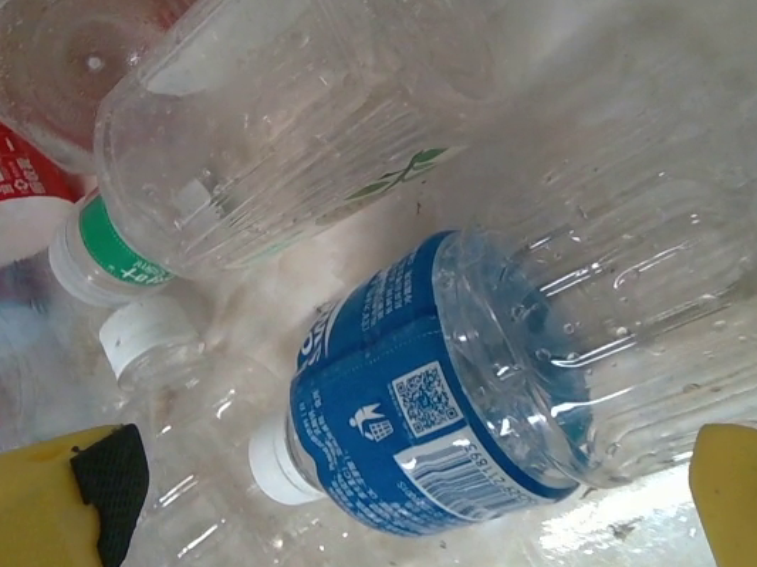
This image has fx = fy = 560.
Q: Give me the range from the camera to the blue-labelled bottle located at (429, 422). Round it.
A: 4 inches
